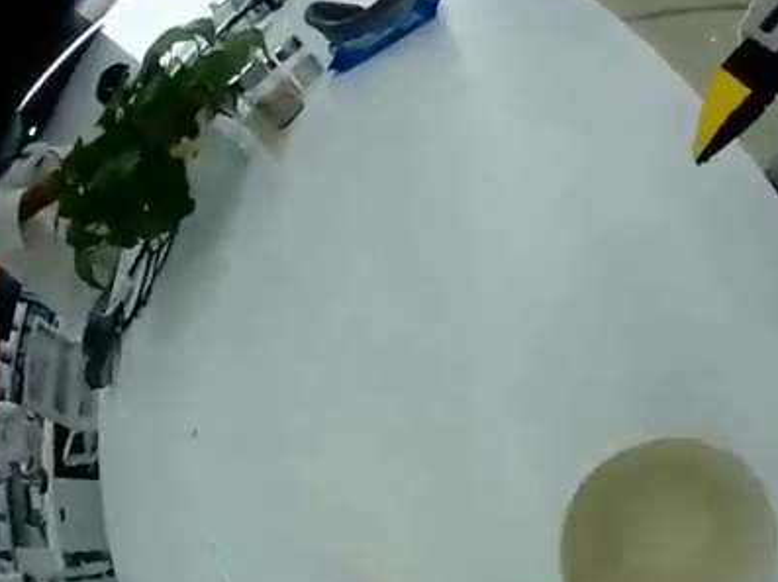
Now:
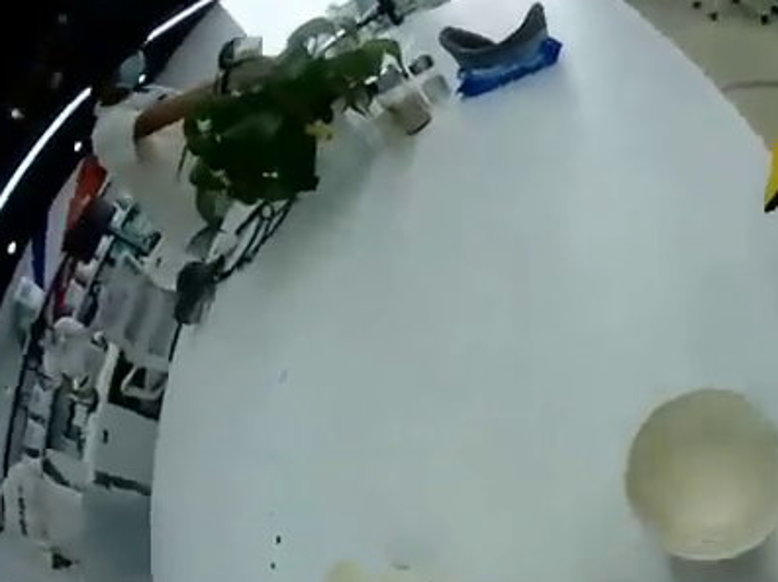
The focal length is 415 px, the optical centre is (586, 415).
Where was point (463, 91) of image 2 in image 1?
[335, 67]
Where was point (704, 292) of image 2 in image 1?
[629, 264]
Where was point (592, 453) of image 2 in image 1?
[528, 477]
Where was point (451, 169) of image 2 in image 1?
[327, 159]
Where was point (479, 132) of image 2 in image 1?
[355, 111]
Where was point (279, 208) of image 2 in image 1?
[165, 239]
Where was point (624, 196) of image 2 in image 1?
[520, 158]
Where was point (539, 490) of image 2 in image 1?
[478, 527]
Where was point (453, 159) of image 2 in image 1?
[328, 147]
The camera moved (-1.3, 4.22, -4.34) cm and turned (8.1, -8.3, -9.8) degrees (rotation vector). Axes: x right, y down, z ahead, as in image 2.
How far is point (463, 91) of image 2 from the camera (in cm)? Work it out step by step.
Same point in image 1: (335, 67)
Lens distortion: too large to triangulate
Estimated depth ≈ 49.1 cm
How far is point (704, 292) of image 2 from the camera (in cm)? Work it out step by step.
Same point in image 1: (629, 264)
Lens distortion: small
With the camera's turn undone = (629, 264) rotated by (-8.1, 8.3, 9.8) degrees = (708, 338)
Disparity in y = 338 - 292 = 46 px
Pixels from centre = 338 - 415 = -77 px
Depth = (focal length × move down - pixels from centre × move ahead) / disparity = (415 × 4.22 - (-77) × (-4.34)) / 46 = (1751.3 - 334.18) / 46 = 1417.12 / 46 = 30.8 cm
